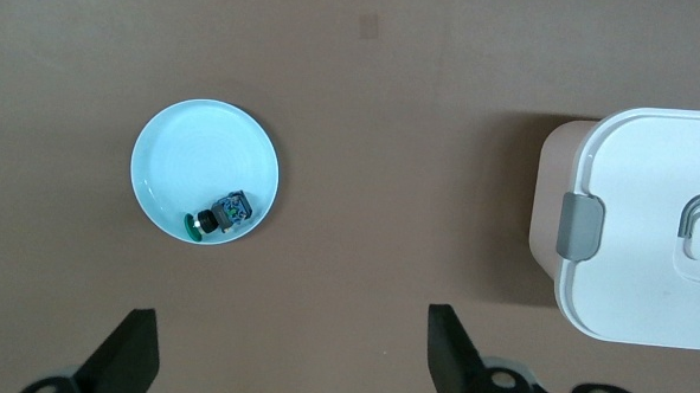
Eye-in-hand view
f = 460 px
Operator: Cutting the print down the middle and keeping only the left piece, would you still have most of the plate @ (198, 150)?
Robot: yes
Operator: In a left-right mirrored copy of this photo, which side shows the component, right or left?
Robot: right
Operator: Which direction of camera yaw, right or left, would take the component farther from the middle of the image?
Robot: right
